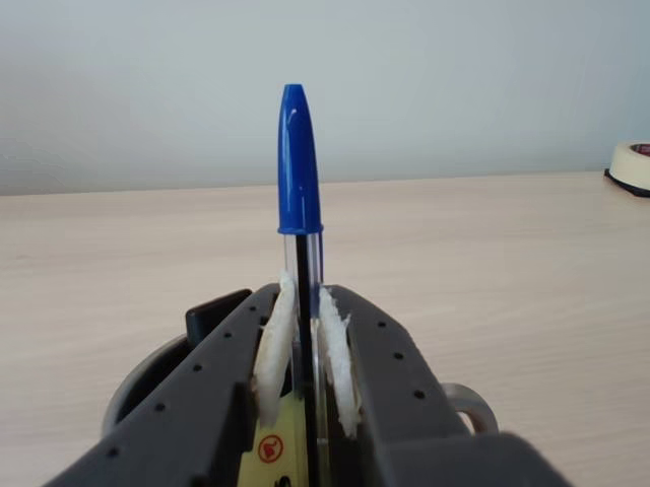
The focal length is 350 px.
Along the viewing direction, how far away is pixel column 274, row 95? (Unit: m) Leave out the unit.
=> 0.533
